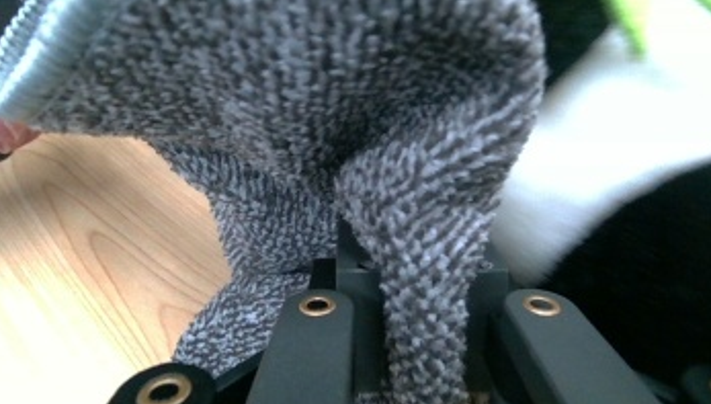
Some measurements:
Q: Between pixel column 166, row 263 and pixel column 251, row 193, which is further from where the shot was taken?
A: Pixel column 166, row 263 is further.
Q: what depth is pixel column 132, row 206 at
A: 21.6cm or so.
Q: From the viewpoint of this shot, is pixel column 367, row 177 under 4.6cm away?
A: No.
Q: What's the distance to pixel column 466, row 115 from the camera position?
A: Close to 7.1cm.
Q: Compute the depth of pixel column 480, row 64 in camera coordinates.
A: It's about 6.8cm away.
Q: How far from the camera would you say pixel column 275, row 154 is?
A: About 8.7cm from the camera.
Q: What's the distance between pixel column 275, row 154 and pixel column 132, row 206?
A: I'd say 15.9cm.
